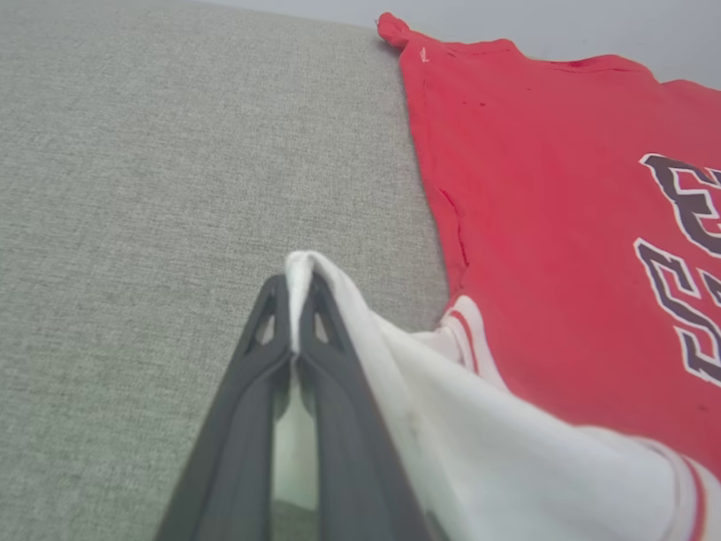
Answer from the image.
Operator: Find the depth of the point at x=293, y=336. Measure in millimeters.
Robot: ~82 mm
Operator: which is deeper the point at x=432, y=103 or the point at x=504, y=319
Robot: The point at x=432, y=103
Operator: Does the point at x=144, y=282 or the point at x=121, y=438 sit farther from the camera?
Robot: The point at x=144, y=282
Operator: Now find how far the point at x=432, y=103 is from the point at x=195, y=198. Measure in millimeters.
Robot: ~162 mm
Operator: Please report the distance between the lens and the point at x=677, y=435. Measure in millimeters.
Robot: ~163 mm
